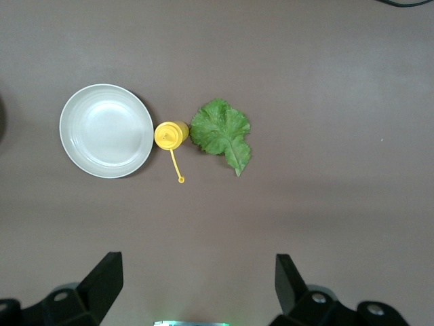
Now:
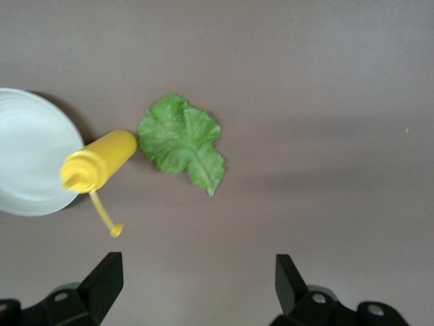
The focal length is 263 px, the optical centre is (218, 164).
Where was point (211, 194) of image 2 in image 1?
[238, 175]
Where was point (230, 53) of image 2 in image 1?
[261, 75]
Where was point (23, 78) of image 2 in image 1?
[118, 79]
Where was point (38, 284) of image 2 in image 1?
[92, 240]
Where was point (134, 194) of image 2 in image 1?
[180, 170]
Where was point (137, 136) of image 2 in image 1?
[190, 127]
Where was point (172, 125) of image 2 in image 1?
[217, 120]
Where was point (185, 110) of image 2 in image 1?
[227, 110]
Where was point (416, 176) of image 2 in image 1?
[390, 175]
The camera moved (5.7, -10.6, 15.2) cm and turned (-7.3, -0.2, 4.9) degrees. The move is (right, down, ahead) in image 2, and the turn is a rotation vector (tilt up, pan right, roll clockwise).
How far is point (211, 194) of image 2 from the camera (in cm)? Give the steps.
Same point in image 1: (238, 175)
Lens distortion: small
Corrected for the turn = (238, 175) rotated by (7.3, 0.2, -4.9) degrees = (238, 140)
Parallax in y = 140 - 194 = -54 px
Pixels from centre = 140 - 164 = -24 px
Depth = (focal length * move down - pixels from centre * move ahead) / parallax = (263 * (-10.6) - (-24) * 15.2) / (-54) = (-2787.8 - (-364.8)) / (-54) = -2423 / (-54) = 44.9 cm
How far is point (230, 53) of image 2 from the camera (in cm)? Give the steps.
Same point in image 1: (261, 75)
Lens distortion: small
Corrected for the turn = (261, 75) rotated by (7.3, 0.2, -4.9) degrees = (255, 32)
Parallax in x = 255 - 230 = 25 px
Pixels from centre = 255 - 218 = 37 px
Depth = (focal length * move right - pixels from centre * move ahead) / parallax = (263 * 5.7 - 37 * 15.2) / 25 = (1499.1 - 562.4) / 25 = 936.7 / 25 = 37.5 cm
